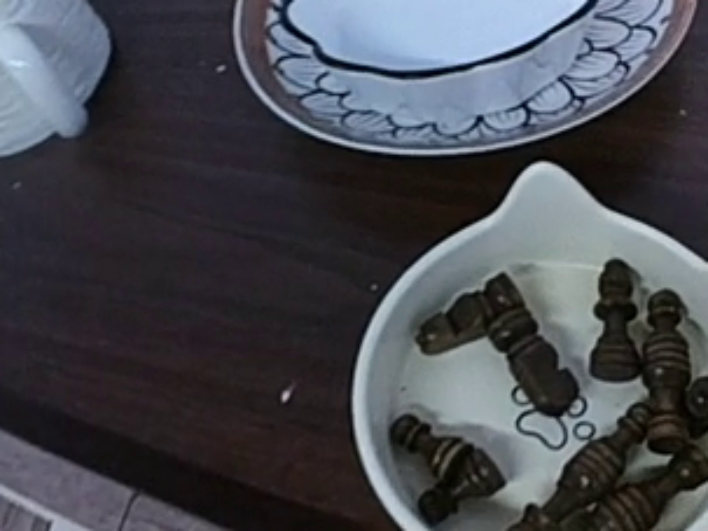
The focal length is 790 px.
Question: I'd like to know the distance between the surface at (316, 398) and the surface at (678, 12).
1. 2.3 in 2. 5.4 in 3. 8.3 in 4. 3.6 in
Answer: 3

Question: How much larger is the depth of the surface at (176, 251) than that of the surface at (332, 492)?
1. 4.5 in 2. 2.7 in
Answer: 2

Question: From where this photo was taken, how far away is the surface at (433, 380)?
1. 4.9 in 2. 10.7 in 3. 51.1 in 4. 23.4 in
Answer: 2

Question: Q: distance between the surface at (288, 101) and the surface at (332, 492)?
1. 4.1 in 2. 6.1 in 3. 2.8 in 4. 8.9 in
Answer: 2

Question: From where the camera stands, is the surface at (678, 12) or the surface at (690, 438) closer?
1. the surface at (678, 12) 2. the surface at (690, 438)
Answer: 2

